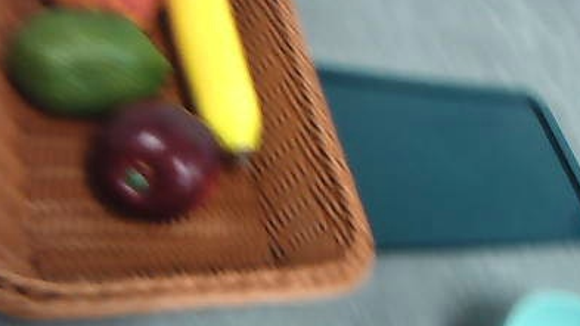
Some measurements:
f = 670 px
the avocado at (89, 59) width estimate	56 millimeters
